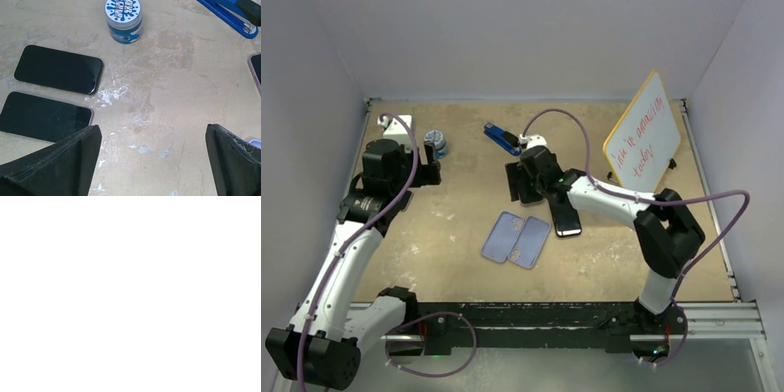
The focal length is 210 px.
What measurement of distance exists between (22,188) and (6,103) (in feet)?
1.204

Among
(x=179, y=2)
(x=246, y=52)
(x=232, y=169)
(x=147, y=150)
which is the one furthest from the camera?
(x=179, y=2)

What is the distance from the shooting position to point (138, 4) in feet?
1.166

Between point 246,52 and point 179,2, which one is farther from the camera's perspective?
point 179,2

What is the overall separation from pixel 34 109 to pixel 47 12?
19.3cm

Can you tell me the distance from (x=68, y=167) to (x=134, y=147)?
276 millimetres

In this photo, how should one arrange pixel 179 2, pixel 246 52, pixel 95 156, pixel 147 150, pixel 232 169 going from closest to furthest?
1. pixel 232 169
2. pixel 95 156
3. pixel 147 150
4. pixel 246 52
5. pixel 179 2

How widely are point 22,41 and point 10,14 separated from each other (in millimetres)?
63

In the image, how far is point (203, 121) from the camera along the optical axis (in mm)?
373

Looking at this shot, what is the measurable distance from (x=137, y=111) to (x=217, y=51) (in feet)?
0.649

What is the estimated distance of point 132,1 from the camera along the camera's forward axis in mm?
358

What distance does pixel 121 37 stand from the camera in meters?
0.392

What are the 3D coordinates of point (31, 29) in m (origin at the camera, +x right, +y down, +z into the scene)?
(-0.185, -0.130, 0.435)

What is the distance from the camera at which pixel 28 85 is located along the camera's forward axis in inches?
16.12

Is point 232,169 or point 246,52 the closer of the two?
point 232,169

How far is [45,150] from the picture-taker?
4.05 inches

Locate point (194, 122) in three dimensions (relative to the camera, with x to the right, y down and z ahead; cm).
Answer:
(11.7, 4.4, 37.4)

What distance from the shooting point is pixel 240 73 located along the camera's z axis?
0.388 m

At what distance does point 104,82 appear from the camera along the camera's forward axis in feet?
1.320

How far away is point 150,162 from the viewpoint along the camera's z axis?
14.36 inches

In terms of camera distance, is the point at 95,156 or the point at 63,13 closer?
the point at 95,156

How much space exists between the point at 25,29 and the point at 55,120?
19.0 cm

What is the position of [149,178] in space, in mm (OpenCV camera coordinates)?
(32, 135, 359)
